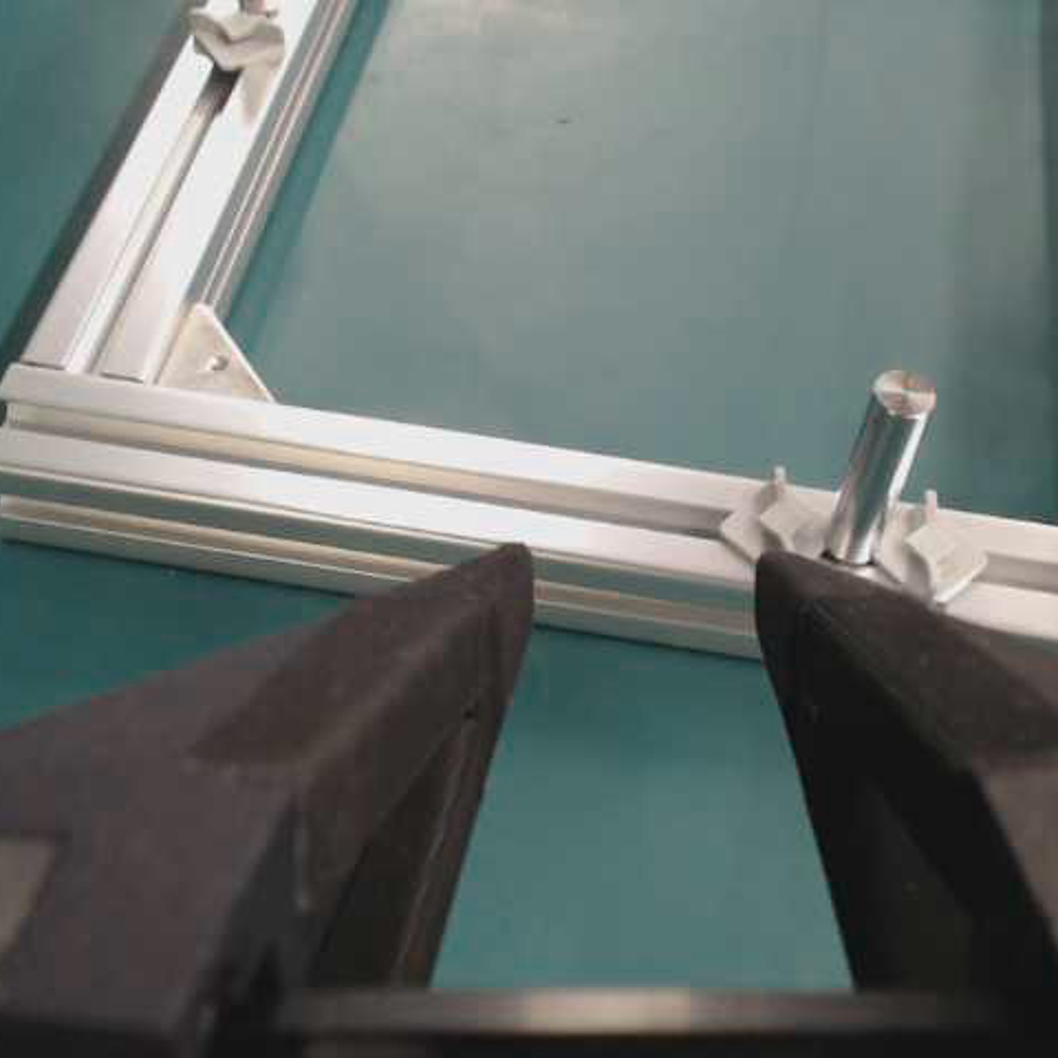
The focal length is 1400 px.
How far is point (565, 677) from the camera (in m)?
0.321
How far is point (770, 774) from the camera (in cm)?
31.1
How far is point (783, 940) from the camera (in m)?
0.290
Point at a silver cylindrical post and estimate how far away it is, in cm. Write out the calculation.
Position in the image: (900, 402)
Edges: (851, 459), (907, 477)
Span in the image = sqrt((907 - 851)**2 + (477 - 459)**2) = 59 px
Real span ~ 1.2 cm
Distance from the camera = focal length * real span / span in the image = 1400 * 1.2 / 59 = 28.5 cm
